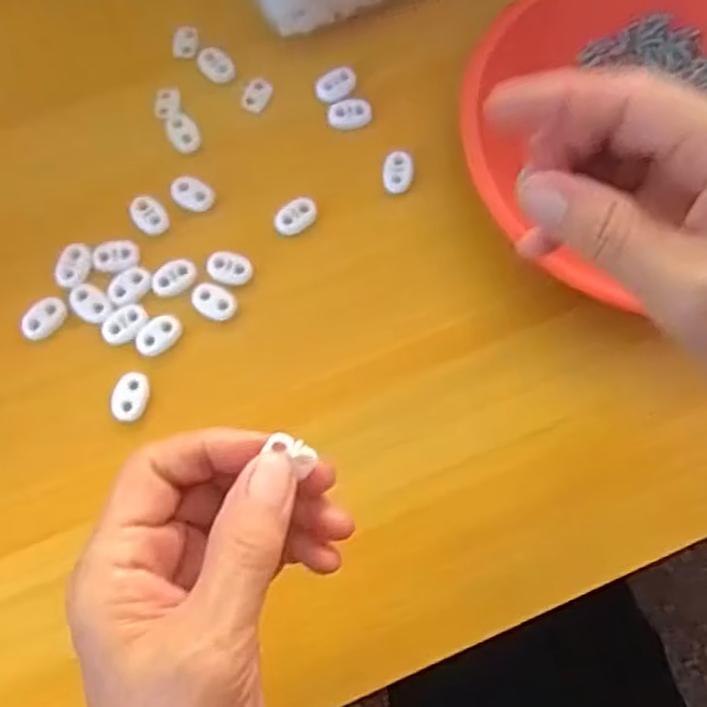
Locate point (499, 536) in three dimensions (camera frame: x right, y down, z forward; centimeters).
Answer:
(6.7, 8.4, 33.3)

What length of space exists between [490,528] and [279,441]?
0.136m

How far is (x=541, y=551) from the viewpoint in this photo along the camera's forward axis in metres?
0.332

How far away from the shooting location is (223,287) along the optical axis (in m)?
0.351

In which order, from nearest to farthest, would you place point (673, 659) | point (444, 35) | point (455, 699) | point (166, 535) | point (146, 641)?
point (146, 641) < point (166, 535) < point (444, 35) < point (455, 699) < point (673, 659)

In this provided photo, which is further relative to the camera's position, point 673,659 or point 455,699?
point 673,659

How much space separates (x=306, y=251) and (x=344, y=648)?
0.187 meters

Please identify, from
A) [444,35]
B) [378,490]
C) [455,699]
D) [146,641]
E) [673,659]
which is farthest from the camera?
[673,659]

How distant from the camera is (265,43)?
0.386 meters

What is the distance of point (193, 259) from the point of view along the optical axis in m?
0.355

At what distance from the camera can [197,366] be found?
0.345 meters

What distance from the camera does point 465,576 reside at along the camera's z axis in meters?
0.331

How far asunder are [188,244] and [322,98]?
107 mm

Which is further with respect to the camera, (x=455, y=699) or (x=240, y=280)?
(x=455, y=699)

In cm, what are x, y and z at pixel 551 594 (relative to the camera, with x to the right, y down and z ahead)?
(8.9, 10.8, 32.8)

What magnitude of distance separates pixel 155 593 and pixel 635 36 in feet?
1.196

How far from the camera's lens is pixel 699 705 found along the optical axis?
0.799 m

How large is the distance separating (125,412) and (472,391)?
16.3cm

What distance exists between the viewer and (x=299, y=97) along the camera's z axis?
38.1cm

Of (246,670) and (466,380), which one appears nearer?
(246,670)

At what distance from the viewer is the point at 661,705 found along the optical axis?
0.428m

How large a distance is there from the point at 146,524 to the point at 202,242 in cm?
16.6

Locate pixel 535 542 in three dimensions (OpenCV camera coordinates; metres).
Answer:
(0.083, 0.086, 0.332)
